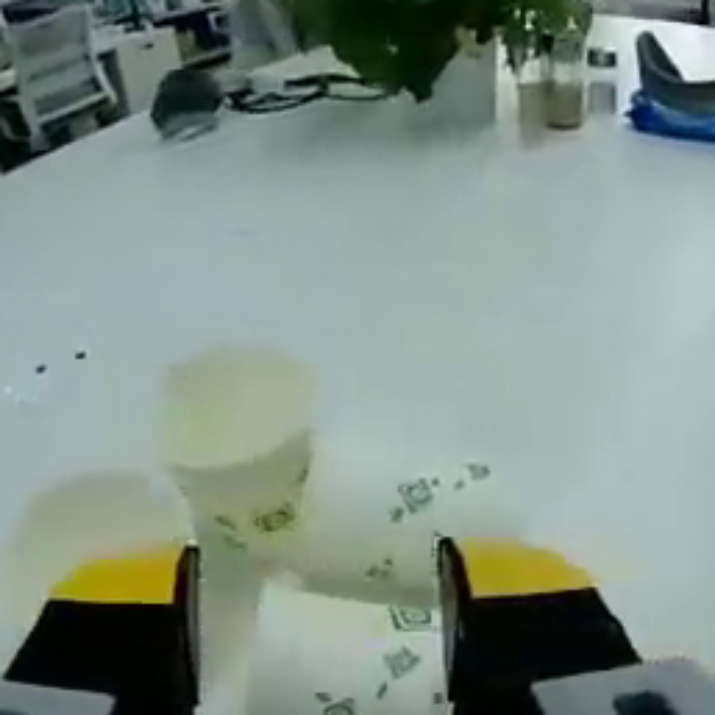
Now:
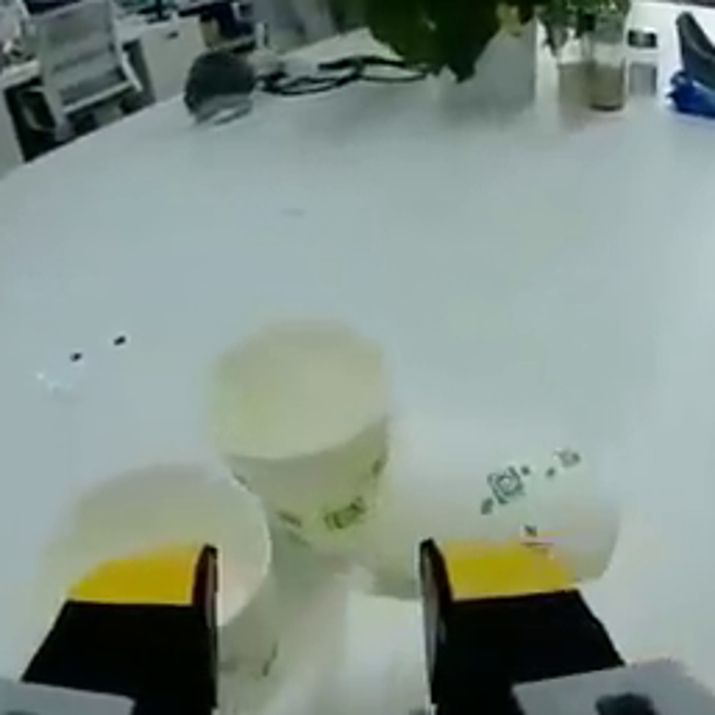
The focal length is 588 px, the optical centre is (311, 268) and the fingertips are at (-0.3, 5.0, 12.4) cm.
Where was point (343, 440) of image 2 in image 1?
[269, 452]
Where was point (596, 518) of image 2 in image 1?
[502, 529]
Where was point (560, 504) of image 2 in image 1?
[467, 515]
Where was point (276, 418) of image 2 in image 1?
[221, 429]
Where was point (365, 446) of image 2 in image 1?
[290, 457]
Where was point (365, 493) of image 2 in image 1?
[293, 501]
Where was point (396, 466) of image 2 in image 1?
[318, 476]
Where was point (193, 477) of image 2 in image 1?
[137, 484]
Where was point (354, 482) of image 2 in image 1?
[283, 490]
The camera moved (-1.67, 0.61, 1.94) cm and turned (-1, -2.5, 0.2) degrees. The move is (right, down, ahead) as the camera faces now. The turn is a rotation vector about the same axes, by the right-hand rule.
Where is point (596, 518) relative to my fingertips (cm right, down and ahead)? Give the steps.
Match in image 1: (502, 529)
Lens distortion: too large to triangulate
Estimated depth: about 17.5 cm
Right of the camera: about 10.0 cm
Down from the camera: about 8.8 cm
Offset = (right, down, depth) - fingertips = (10.0, 8.8, 17.5) - (-0.3, 5.0, 12.4) = (10.3, 3.8, 5.1) cm
Between the fingers? no
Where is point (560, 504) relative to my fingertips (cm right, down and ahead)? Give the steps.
Match in image 1: (467, 515)
Lens distortion: too large to triangulate
Estimated depth: about 17.6 cm
Right of the camera: about 8.5 cm
Down from the camera: about 8.1 cm
Offset = (right, down, depth) - fingertips = (8.5, 8.1, 17.6) - (-0.3, 5.0, 12.4) = (8.8, 3.1, 5.2) cm
Between the fingers? no
